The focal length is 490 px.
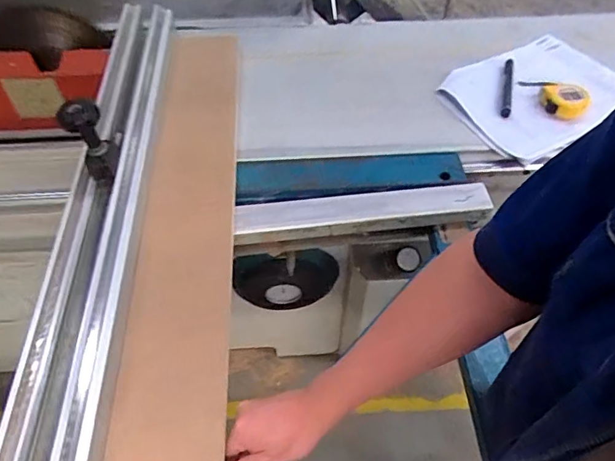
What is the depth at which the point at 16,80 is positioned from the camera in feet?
3.415

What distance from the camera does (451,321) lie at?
42.8 cm

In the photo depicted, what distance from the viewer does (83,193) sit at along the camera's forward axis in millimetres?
635

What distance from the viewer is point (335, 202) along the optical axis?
0.703 metres

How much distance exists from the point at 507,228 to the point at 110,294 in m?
0.436

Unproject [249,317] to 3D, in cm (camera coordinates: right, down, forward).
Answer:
(-14.1, 21.0, 117.6)

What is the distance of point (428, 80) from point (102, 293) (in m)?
0.720

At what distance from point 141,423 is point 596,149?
0.473 metres

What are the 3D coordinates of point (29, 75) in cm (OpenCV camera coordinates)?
(-58.9, -32.8, 102.8)

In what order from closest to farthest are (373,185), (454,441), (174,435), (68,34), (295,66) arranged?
(174,435)
(373,185)
(295,66)
(68,34)
(454,441)

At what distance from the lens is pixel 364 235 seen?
0.726 metres

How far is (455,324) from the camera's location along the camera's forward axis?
42.8 cm

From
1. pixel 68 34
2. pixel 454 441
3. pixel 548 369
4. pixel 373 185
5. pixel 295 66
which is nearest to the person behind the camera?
pixel 548 369

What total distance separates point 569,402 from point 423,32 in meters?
0.840

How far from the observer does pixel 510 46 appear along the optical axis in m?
0.931

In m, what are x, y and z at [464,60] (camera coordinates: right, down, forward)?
(0.310, -0.336, 0.963)

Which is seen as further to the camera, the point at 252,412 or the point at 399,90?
the point at 399,90

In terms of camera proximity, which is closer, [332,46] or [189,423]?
[189,423]

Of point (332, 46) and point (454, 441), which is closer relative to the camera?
point (332, 46)

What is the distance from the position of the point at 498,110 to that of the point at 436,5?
6.476ft

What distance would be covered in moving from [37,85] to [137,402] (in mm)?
838

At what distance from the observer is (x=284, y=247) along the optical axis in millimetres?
728

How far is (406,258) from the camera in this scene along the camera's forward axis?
3.040 feet
